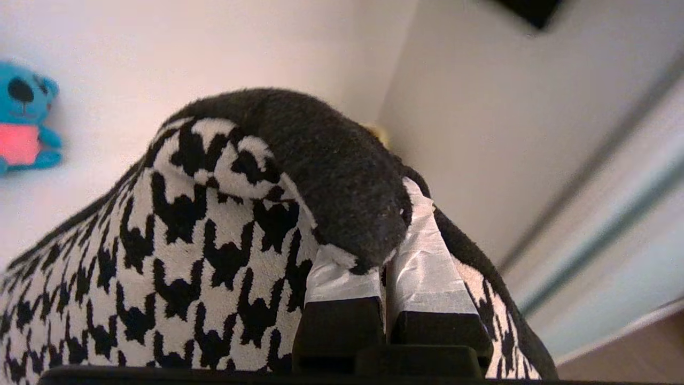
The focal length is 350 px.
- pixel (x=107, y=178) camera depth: 684mm
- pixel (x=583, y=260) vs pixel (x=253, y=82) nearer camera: Pixel (x=583, y=260)
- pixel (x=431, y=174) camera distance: 788mm
